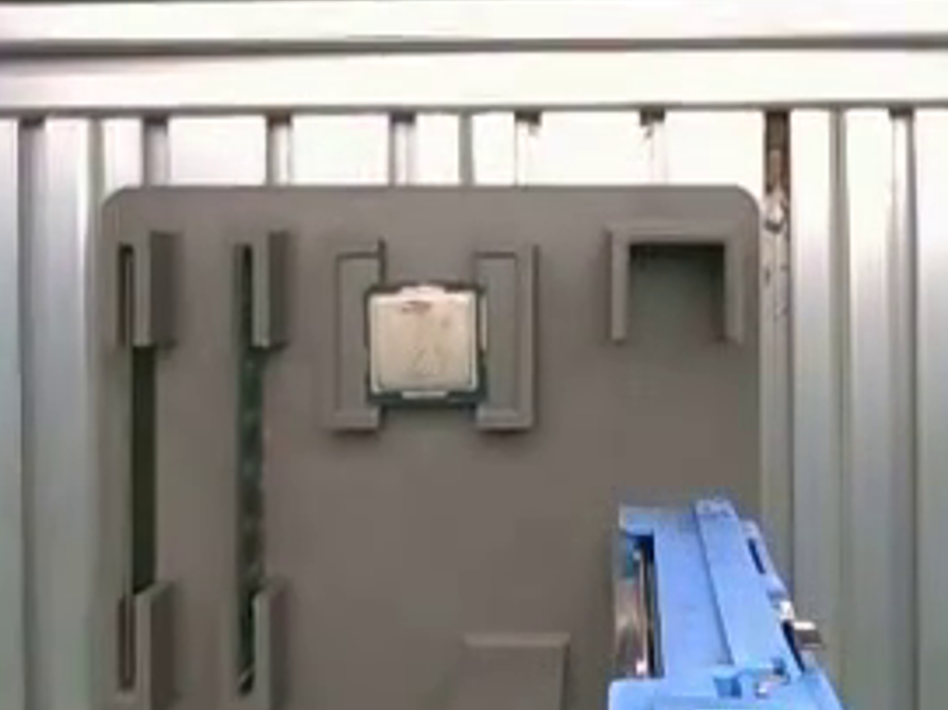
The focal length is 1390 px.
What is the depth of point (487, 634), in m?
0.435
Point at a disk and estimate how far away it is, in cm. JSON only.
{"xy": [715, 701], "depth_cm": 14.4}
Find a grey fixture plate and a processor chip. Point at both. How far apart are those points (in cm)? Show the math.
Grey fixture plate: at (561, 477), depth ≈ 43.5 cm
Processor chip: at (425, 341), depth ≈ 42.3 cm
Difference across the image ≈ 6.0 cm
Depth difference = 43.5 - 42.3 = 1.2 cm
Total distance = sqrt(difference across the image^2 + depth difference^2) = sqrt(6.0^2 + 1.2^2) = 6.1 cm
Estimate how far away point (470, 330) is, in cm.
42.3
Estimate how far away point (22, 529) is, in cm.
44.3
